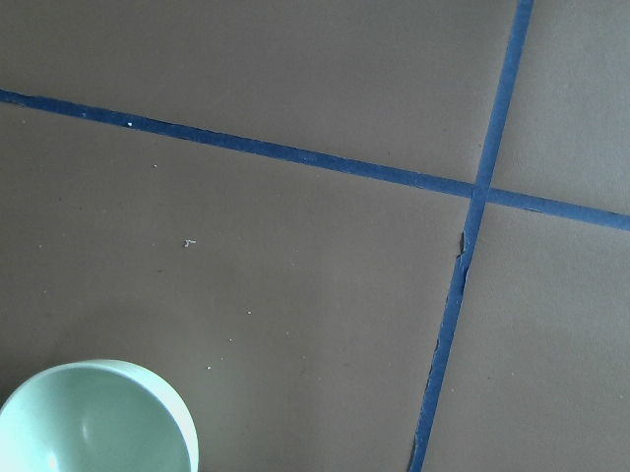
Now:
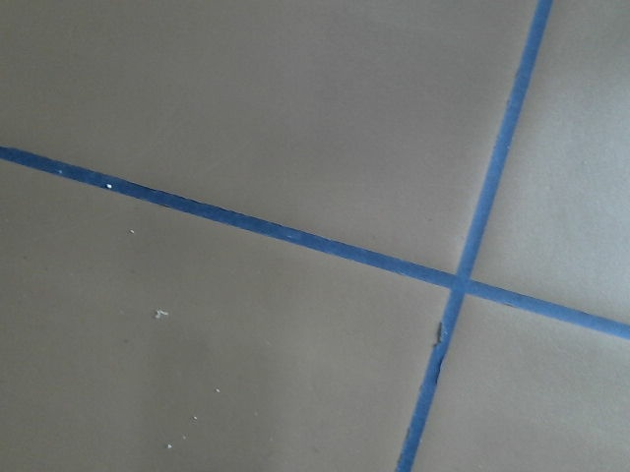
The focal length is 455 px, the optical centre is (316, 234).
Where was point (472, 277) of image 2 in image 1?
[491, 185]
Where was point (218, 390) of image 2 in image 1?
[248, 313]
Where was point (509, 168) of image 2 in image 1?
[524, 69]
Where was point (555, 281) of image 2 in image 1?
[580, 182]
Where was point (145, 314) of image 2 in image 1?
[174, 244]
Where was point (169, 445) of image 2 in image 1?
[209, 367]
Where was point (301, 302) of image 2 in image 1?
[321, 222]
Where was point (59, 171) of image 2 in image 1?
[83, 114]
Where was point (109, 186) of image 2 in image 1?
[130, 124]
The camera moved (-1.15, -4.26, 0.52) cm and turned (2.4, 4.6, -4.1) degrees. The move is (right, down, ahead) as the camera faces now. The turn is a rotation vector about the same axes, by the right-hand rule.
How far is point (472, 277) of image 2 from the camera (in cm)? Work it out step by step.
Match in image 1: (491, 185)
Lens distortion: small
With the camera's turn undone = (491, 185) rotated by (-2.4, -4.6, 4.1) degrees = (452, 216)
Shift in y = 216 - 277 = -61 px
Pixels from centre = 216 - 234 = -18 px
Depth = (focal length × move down - pixels from centre × move ahead) / shift = (455 × (-4.26) - (-18) × 0.52) / (-61) = (-1938.3 - (-9.36)) / (-61) = -1928.94 / (-61) = 31.6 cm
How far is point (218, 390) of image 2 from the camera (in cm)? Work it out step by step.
Match in image 1: (248, 313)
Lens distortion: small
With the camera's turn undone = (248, 313) rotated by (-2.4, -4.6, 4.1) degrees = (203, 328)
Shift in y = 328 - 390 = -62 px
Pixels from centre = 328 - 234 = 94 px
Depth = (focal length × move down - pixels from centre × move ahead) / shift = (455 × (-4.26) - 94 × 0.52) / (-62) = (-1938.3 - 48.88) / (-62) = -1987.18 / (-62) = 32.1 cm
